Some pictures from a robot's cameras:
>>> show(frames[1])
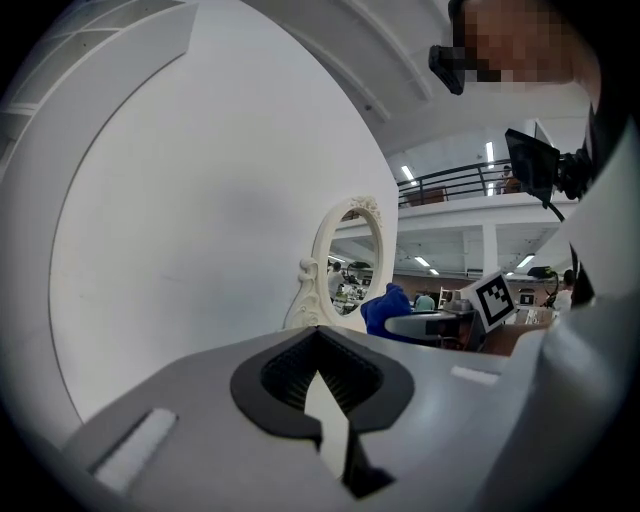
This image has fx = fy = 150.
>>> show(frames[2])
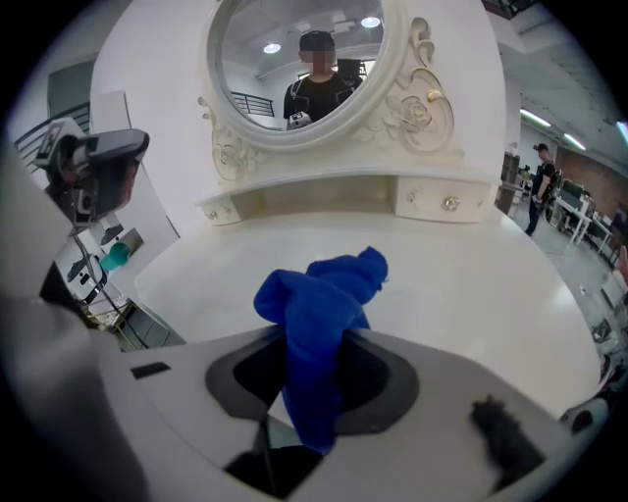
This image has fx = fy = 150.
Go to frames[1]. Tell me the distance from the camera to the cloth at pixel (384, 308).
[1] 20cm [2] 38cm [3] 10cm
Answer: 1
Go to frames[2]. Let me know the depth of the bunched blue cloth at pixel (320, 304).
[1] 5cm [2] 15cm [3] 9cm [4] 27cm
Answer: 3
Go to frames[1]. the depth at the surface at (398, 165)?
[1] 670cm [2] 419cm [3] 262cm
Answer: 2
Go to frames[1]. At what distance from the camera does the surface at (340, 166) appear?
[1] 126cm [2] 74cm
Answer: 2
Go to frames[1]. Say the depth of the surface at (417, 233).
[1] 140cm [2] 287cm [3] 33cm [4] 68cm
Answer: 2
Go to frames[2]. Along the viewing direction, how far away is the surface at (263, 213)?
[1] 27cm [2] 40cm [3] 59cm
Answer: 2
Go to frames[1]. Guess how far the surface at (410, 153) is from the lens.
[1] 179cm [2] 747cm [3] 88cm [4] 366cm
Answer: 4
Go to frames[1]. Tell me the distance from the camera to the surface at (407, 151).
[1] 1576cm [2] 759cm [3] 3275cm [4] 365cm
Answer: 4
